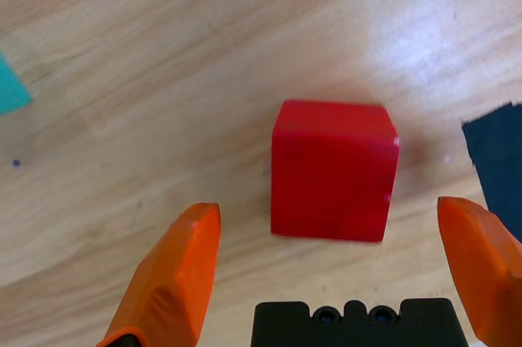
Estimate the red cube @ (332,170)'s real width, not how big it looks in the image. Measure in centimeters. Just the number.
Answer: 4.0
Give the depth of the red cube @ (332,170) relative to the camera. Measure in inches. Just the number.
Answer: 4.8
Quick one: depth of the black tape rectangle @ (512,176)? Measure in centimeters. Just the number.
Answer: 16.2
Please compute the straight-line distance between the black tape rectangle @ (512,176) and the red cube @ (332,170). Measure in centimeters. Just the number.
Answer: 9.1
